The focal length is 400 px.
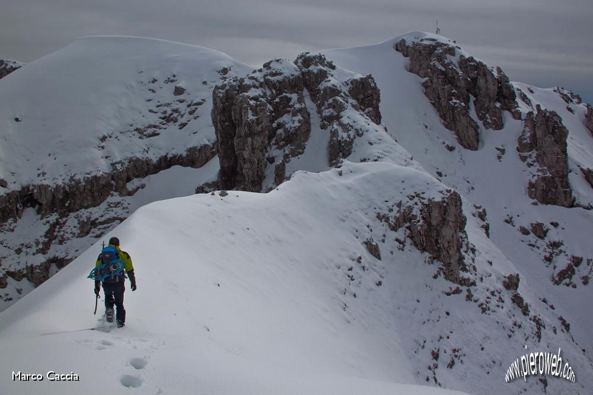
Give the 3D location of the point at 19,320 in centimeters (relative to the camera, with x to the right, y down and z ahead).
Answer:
(-596, 265, 854)

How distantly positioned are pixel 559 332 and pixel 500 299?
22.8ft

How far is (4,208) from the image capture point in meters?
44.3

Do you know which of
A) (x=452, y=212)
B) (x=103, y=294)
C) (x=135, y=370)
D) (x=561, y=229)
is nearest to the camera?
(x=135, y=370)

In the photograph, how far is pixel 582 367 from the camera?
26.6m

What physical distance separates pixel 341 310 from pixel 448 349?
22.5 feet

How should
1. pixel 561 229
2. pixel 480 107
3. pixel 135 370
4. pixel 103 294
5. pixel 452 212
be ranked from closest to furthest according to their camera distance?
pixel 135 370
pixel 103 294
pixel 452 212
pixel 561 229
pixel 480 107

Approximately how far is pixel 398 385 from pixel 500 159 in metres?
48.1

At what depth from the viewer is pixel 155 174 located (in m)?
51.7

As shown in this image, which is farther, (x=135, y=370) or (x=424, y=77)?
(x=424, y=77)

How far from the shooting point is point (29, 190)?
4562 centimetres

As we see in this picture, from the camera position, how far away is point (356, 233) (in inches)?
985

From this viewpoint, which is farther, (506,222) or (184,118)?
(184,118)

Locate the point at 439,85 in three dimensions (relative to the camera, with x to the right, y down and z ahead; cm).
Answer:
(1995, -1572, 5544)

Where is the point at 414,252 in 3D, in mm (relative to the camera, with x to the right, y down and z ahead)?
(7768, 3620, 26156)

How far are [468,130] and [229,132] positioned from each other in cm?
3161

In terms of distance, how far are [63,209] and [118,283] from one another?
44.3 m

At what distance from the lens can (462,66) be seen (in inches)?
2234

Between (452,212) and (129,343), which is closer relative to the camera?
(129,343)

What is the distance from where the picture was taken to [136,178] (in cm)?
5050

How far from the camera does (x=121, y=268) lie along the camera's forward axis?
8.71 m

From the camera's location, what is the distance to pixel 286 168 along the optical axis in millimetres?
40531

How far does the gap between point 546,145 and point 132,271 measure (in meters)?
50.5
